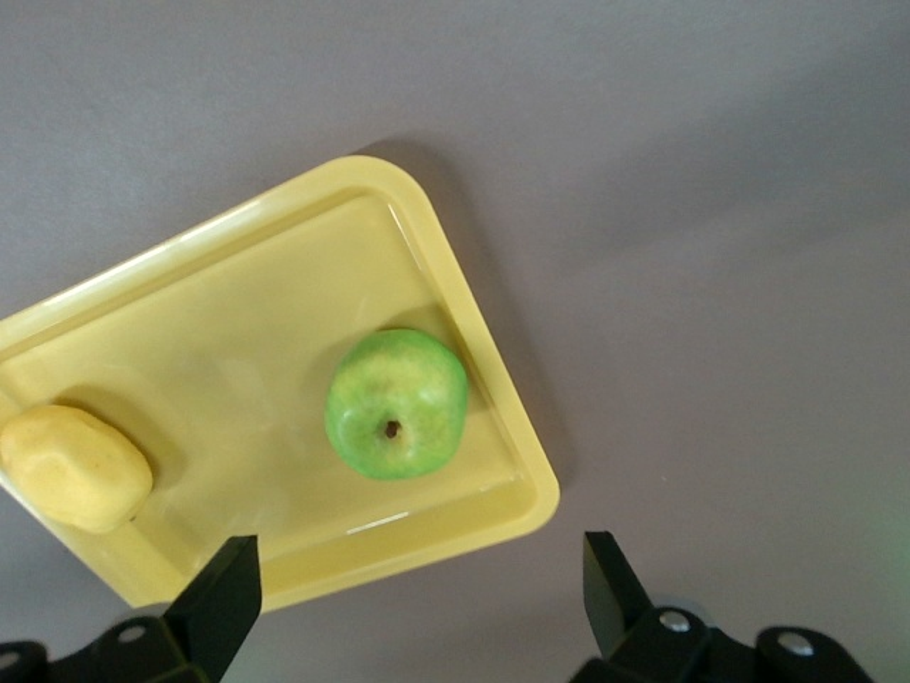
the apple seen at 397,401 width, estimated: 7.4 centimetres.
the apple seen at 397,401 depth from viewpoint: 27.4 centimetres.
